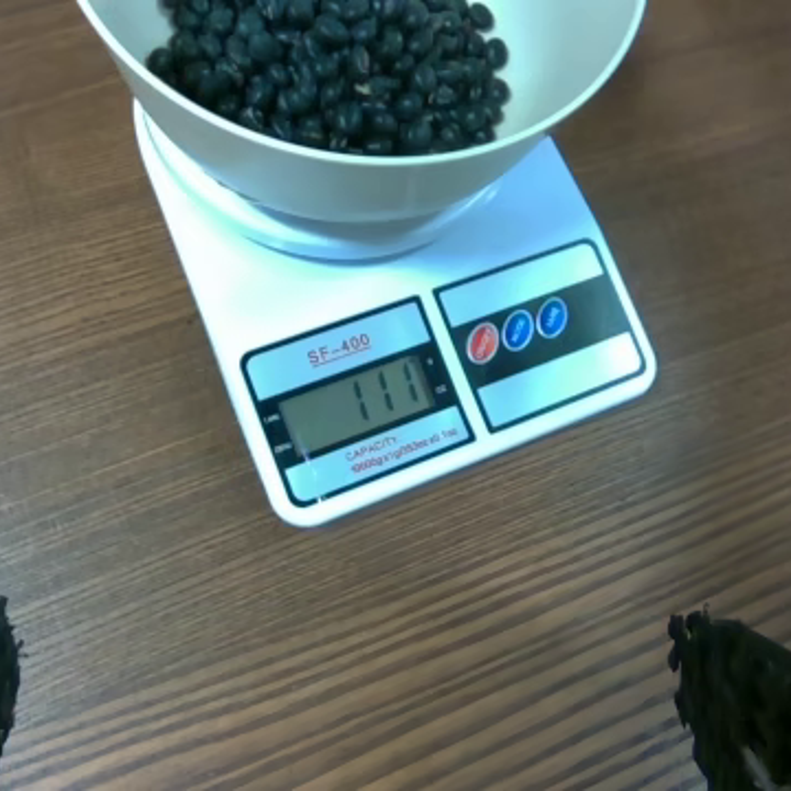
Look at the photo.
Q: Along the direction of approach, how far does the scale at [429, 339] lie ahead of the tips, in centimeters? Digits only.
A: 16.6
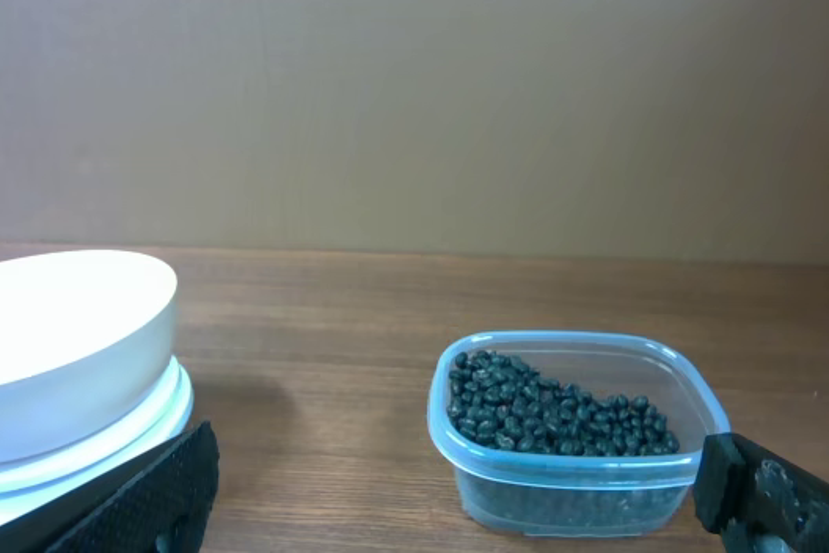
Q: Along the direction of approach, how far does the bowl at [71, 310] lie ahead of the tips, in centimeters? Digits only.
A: 24.5
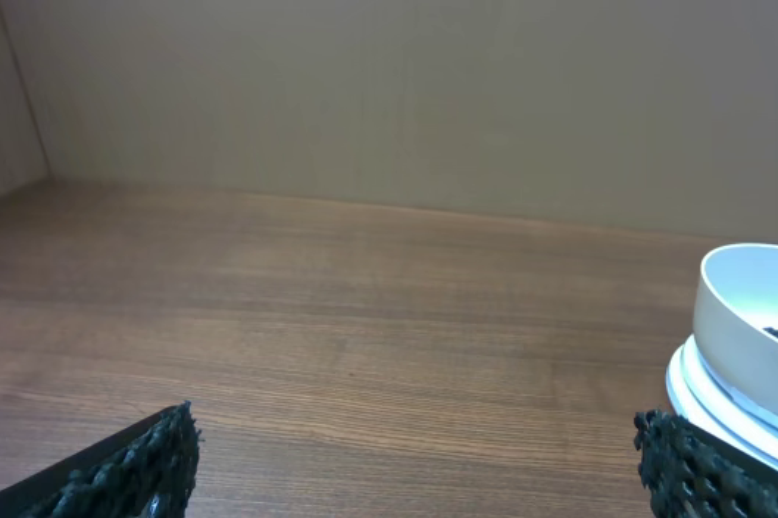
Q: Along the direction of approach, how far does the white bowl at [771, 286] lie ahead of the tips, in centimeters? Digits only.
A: 24.6
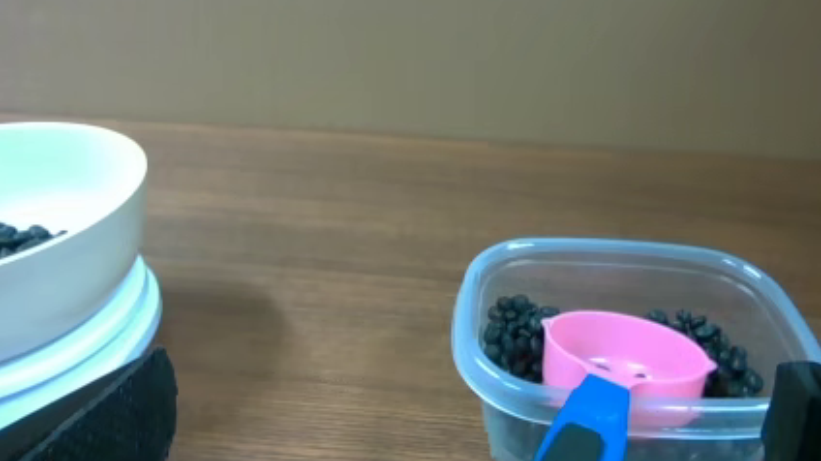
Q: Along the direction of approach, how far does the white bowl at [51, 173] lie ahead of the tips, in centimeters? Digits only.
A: 26.4
